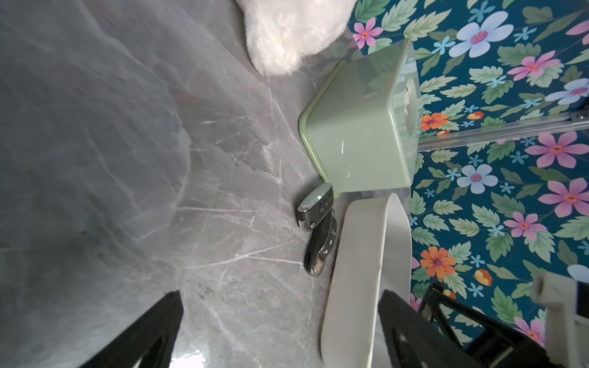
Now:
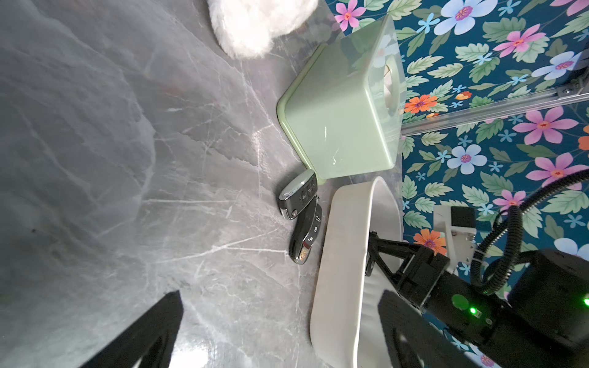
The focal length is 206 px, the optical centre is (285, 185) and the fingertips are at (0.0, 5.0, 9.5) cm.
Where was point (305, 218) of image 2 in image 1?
[321, 231]
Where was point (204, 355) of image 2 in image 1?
[222, 363]
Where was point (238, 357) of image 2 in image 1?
[254, 367]
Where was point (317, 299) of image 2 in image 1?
[328, 312]
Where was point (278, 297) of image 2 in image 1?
[292, 308]
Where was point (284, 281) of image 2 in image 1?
[298, 293]
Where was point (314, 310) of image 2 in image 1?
[325, 323]
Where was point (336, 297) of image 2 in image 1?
[348, 312]
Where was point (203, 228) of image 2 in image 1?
[228, 237]
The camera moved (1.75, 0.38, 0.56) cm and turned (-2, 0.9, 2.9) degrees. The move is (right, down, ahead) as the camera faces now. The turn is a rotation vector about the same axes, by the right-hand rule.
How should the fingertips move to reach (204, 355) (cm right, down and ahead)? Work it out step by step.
In image 1: (222, 363)
Lens distortion: small
Without the rotation = (222, 363) rotated by (2, -0.9, -2.9) degrees = (229, 354)
Disparity in x = 229 - 204 = 25 px
Pixels from centre = 229 - 285 = -56 px
Depth = (focal length * move right - pixels from centre * move ahead) / disparity = (206 * 1.75 - (-56) * 0.56) / 25 = (360.5 - (-31.36)) / 25 = 391.86 / 25 = 15.7 cm
Right of the camera: about -6.1 cm
Down from the camera: about 12.2 cm
Offset = (right, down, depth) - fingertips = (-6.1, 12.2, 15.7) - (0.0, 5.0, 9.5) = (-6.1, 7.2, 6.2) cm
Between the fingers? no
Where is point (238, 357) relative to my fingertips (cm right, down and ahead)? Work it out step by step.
In image 1: (254, 367)
Lens distortion: small
Without the rotation = (254, 367) rotated by (2, -0.9, -2.9) degrees = (260, 356)
Disparity in x = 260 - 238 = 22 px
Pixels from centre = 260 - 285 = -25 px
Depth = (focal length * move right - pixels from centre * move ahead) / disparity = (206 * 1.75 - (-25) * 0.56) / 22 = (360.5 - (-14)) / 22 = 374.5 / 22 = 17.0 cm
Right of the camera: about -3.8 cm
Down from the camera: about 13.3 cm
Offset = (right, down, depth) - fingertips = (-3.8, 13.3, 17.0) - (0.0, 5.0, 9.5) = (-3.8, 8.3, 7.5) cm
Between the fingers? no
